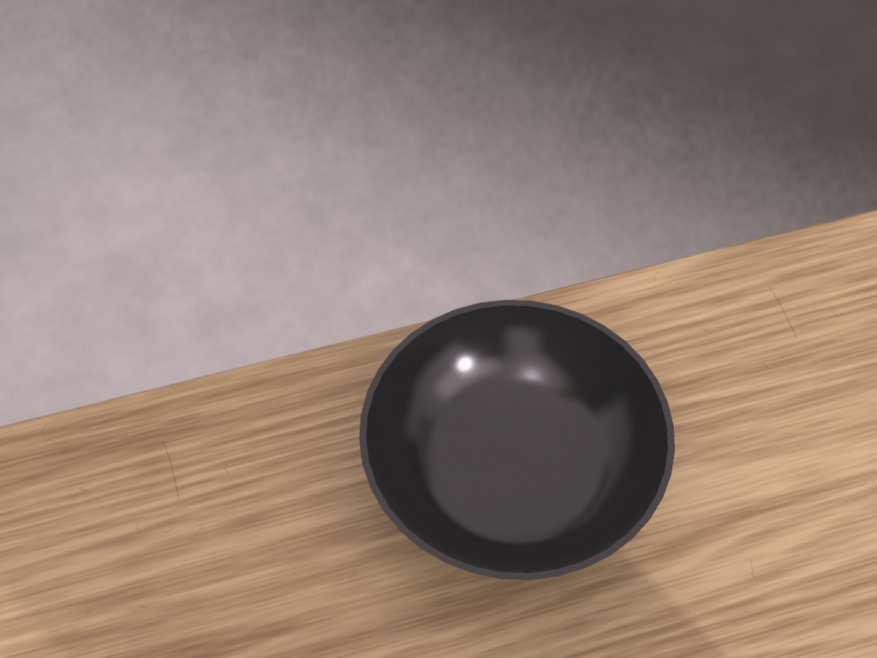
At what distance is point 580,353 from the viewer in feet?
2.27

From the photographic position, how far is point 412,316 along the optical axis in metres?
1.84

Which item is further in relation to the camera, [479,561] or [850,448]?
[850,448]

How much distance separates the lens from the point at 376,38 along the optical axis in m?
2.07

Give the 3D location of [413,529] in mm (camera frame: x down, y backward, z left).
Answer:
(84, -643, 11)

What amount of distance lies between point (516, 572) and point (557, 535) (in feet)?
0.16

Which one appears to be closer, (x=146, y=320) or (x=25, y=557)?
(x=25, y=557)

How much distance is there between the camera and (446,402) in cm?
69.6

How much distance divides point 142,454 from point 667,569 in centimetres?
23.9

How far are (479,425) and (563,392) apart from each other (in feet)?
0.14

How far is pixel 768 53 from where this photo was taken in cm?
206.0

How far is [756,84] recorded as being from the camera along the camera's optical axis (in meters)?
2.03

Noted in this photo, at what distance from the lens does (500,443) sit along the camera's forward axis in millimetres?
689

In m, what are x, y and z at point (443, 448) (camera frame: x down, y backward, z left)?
(0.054, -0.688, -0.002)

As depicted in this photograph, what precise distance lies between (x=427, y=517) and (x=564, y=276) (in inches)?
48.30

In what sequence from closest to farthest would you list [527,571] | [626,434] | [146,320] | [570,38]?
1. [527,571]
2. [626,434]
3. [146,320]
4. [570,38]

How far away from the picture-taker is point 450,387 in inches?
27.43

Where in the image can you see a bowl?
(516, 439)
